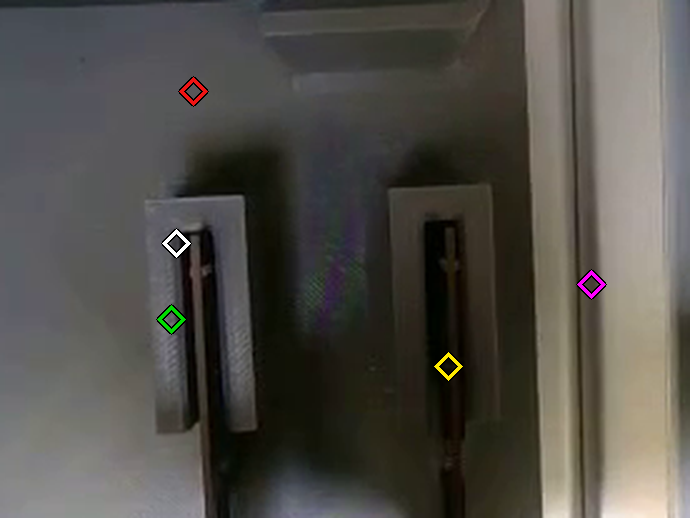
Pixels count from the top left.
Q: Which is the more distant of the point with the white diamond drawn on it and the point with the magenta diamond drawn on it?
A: The point with the magenta diamond drawn on it.
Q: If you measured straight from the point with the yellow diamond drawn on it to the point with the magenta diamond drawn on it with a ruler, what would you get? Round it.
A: About 1 inch.
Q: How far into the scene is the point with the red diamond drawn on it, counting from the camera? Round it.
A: About 6 inches.
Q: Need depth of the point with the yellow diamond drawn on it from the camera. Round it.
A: About 7 inches.
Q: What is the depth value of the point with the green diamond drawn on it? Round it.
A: About 6 inches.
